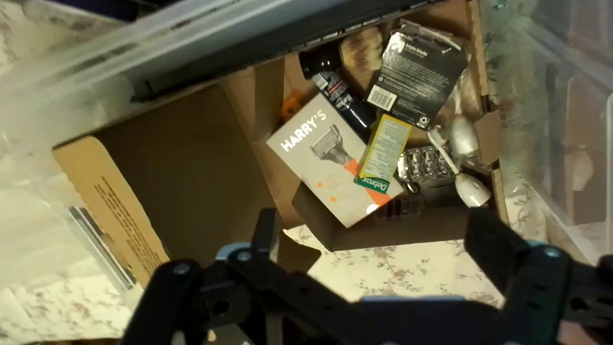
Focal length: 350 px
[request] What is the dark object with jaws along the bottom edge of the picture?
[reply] It is a black gripper.
[request] The open cardboard box seen at column 406, row 229 is how far from point column 265, row 76 in mm?
[reply] 288
[request] Quick one: how much further out is the black packet seen at column 419, row 72 than point column 54, row 73 in mm?
[reply] 129
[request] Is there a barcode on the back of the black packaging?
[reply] Yes, there is.
[request] I'm wondering how far the brush seen at column 363, row 48 is from the black packet seen at column 419, row 72. In mm, please.
[reply] 75
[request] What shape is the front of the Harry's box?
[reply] The front of the box is rectangular.
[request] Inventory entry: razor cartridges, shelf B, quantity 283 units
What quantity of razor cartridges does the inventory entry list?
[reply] The entry lists 283 units.
[request] Distance of the brush seen at column 363, row 48 from the lens in mm?
[reply] 427
